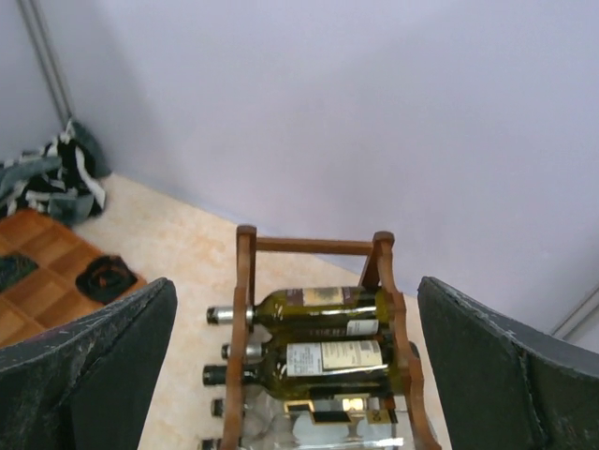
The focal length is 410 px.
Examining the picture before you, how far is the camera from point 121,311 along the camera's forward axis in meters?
0.105

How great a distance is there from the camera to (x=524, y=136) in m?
0.595

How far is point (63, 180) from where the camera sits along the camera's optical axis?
0.916m

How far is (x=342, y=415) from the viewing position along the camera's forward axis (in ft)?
1.606

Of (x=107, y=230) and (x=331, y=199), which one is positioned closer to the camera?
(x=331, y=199)

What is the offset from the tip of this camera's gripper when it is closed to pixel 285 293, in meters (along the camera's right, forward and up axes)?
(-0.019, 0.462, -0.082)

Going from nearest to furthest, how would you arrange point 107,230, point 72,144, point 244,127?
point 244,127, point 107,230, point 72,144

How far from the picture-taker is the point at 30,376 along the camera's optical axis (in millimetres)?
69

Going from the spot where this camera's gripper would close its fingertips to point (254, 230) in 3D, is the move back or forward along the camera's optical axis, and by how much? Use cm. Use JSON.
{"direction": "forward", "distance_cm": 44.0}

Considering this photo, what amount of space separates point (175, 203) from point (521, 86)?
0.771 m

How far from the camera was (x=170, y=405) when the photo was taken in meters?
0.658

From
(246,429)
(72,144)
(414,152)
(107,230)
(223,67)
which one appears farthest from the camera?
(72,144)

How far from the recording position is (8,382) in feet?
0.210

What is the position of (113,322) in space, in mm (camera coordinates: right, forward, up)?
(-46, 100, -24)

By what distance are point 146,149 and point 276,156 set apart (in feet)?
1.181

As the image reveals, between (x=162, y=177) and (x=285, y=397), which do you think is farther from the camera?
(x=162, y=177)

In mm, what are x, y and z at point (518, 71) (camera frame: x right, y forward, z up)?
(303, 548, 211)

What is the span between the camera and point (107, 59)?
0.856m

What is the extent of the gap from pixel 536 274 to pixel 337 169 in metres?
0.416

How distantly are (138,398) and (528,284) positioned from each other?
797 millimetres

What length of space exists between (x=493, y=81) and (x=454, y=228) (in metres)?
0.275

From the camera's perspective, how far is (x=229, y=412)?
426 millimetres

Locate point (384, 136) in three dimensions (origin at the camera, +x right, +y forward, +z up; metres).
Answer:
(0.146, 0.696, 0.152)

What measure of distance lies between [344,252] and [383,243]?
6.1 cm

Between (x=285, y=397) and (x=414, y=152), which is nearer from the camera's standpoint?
(x=285, y=397)

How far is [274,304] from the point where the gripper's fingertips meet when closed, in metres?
0.464

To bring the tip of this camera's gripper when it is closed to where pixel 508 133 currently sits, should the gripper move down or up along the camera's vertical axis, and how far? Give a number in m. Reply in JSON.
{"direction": "up", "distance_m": 0.160}
